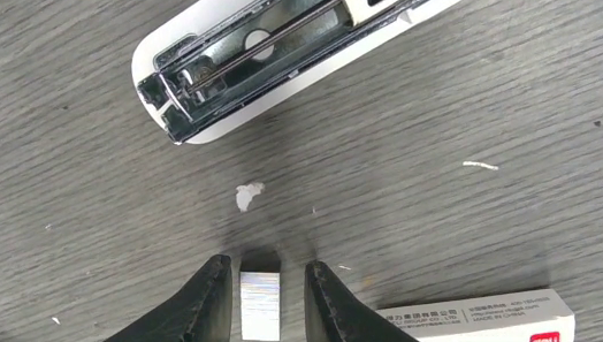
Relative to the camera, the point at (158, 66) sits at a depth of 12.0 centimetres.
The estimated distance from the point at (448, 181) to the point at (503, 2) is 4.7 centimetres.
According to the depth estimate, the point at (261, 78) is 11.1 centimetres from the camera.
